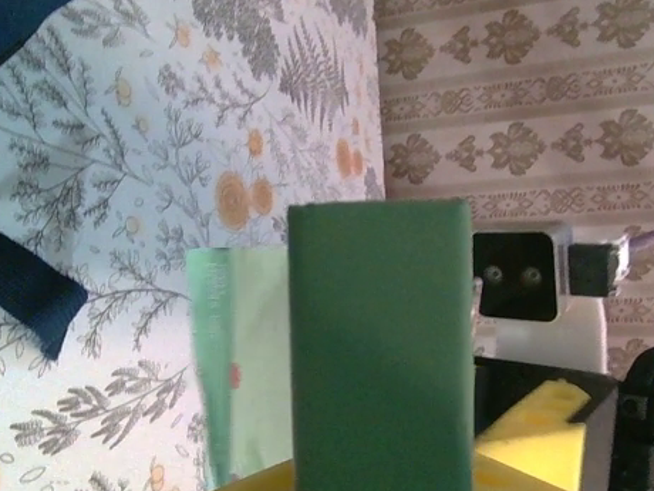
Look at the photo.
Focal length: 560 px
From the camera's viewpoint, the farther of the spot at (22,66) and the spot at (590,36) is the spot at (590,36).
The camera depth at the spot at (12,211) is 23.4 cm.
Measured from the camera, the closer of the spot at (465,133) and the spot at (219,43) is the spot at (219,43).
Between the spot at (177,158) and the spot at (367,155), the one closer to the camera is the spot at (177,158).
